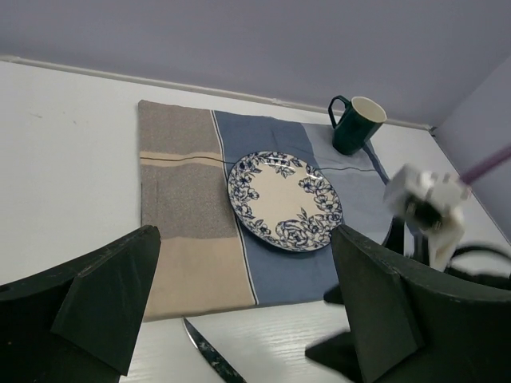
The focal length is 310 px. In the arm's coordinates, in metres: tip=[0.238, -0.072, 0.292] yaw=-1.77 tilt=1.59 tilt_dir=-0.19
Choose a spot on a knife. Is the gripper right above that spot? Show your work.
Knife: pixel (210, 359)
Going straight down, the gripper lands at: (176, 362)
Offset right in the image ≈ 0.040 m
Offset up in the image ≈ 0.006 m
Image right, in the arm's axes = (cos(yaw), sin(yaw)) = (cos(-1.77), sin(-1.77)) = (-0.198, -0.980)
Image up, in the arm's axes = (-sin(yaw), cos(yaw)) = (0.980, -0.198)
Move = offset right * image right + offset up * image up = 0.040 * (-0.198, -0.980) + 0.006 * (0.980, -0.198) = (-0.002, -0.040) m
Target = tip + move = (0.238, -0.072) + (-0.002, -0.040) = (0.236, -0.112) m
Length of the move = sqrt((-0.002)^2 + (-0.040)^2) = 0.040 m
Lined up (within 0.02 m)? 0.040 >= 0.02, so no
